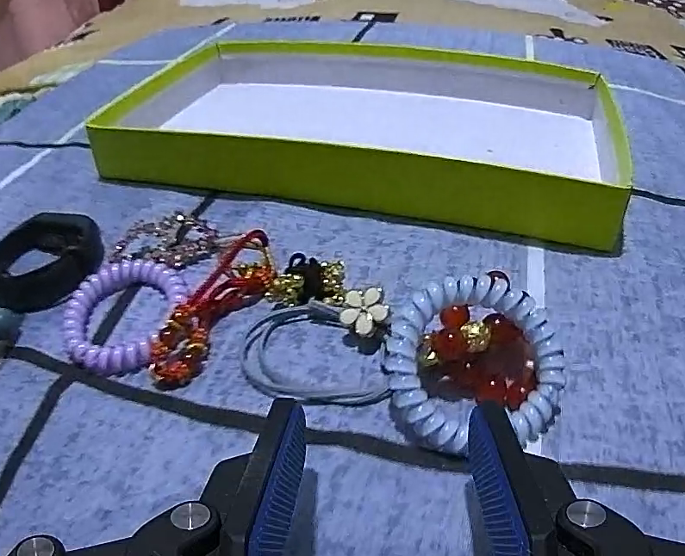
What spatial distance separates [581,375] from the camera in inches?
6.42

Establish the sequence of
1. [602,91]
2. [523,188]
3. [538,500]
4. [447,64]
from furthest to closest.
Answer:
[447,64]
[602,91]
[523,188]
[538,500]

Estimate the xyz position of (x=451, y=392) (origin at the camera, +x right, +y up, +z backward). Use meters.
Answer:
(0.034, -0.036, -0.162)

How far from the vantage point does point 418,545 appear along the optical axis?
0.12m

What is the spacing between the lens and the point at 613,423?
14.7cm

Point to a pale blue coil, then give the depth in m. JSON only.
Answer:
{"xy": [472, 359], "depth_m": 0.158}

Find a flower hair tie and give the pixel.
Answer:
(365,311)

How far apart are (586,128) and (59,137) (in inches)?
14.28

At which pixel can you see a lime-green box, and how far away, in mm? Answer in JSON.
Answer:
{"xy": [352, 178], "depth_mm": 228}

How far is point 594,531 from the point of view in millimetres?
68

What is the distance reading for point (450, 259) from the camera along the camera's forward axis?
0.21 metres

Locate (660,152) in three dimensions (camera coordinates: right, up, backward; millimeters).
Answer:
(194, 78, -278)

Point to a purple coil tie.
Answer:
[120,320]

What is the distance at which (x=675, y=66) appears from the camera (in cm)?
41.1

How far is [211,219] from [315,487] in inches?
5.66

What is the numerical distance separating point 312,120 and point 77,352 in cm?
20.5

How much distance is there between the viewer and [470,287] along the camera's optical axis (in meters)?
0.15

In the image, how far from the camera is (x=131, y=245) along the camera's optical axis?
9.07 inches

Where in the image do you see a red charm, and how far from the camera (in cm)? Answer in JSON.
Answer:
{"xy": [197, 324], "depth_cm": 18.7}

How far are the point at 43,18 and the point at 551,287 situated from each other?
1.22m

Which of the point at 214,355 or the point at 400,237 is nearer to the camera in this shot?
the point at 214,355

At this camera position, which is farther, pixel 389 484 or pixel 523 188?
pixel 523 188
